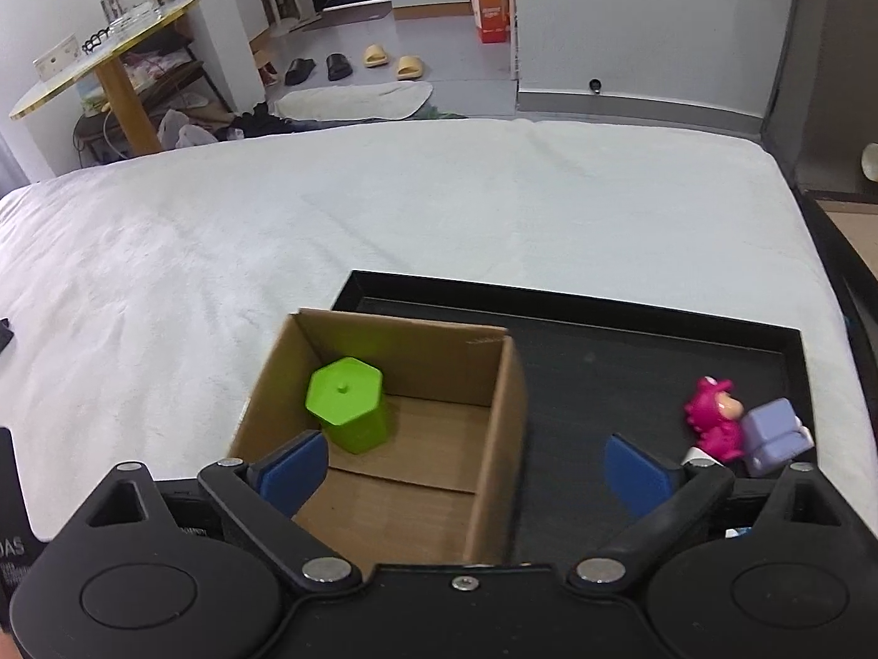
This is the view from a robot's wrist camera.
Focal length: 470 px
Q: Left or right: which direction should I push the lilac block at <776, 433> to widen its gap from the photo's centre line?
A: Right.
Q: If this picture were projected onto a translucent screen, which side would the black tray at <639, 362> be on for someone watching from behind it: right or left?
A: Left.
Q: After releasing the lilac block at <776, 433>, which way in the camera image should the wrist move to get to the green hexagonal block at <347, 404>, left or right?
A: Left.
